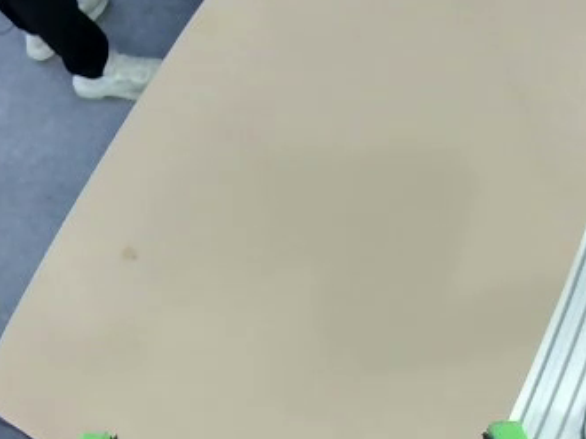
Estimate, in the real 3D scene, the distance from the spot at (132,160) to the spot at (514,144). Tell me briefly. Somewhere around 49.3 centimeters.
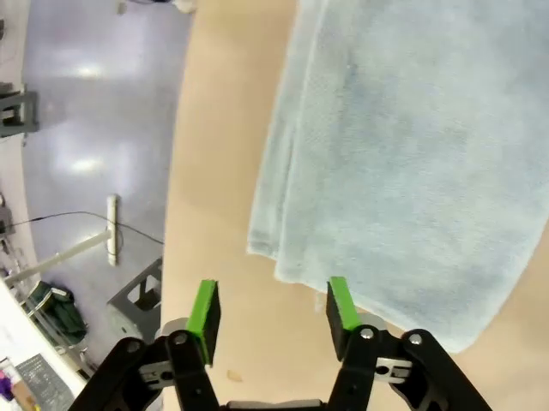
Estimate, in the real 3D scene, the distance from the spot at (97,330) to the spot at (214,164). Tell me briefly. Somewhere around 295.8 centimeters.
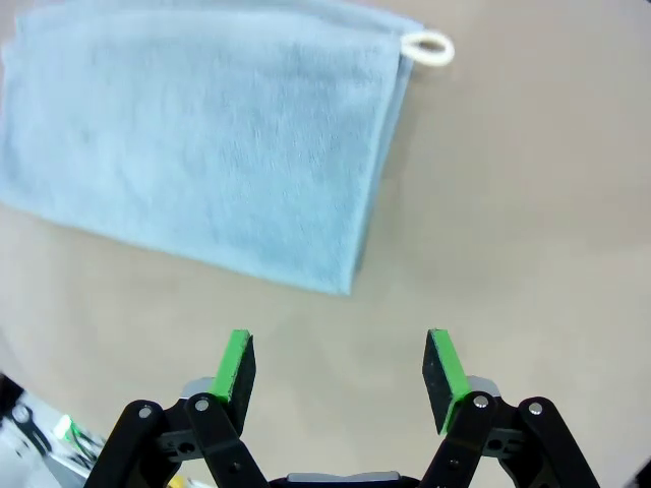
Estimate, in the real 3D scene, the distance from the spot at (145,214) to the spot at (130,98). Tell me briefly. Somewhere around 8.6 centimeters.
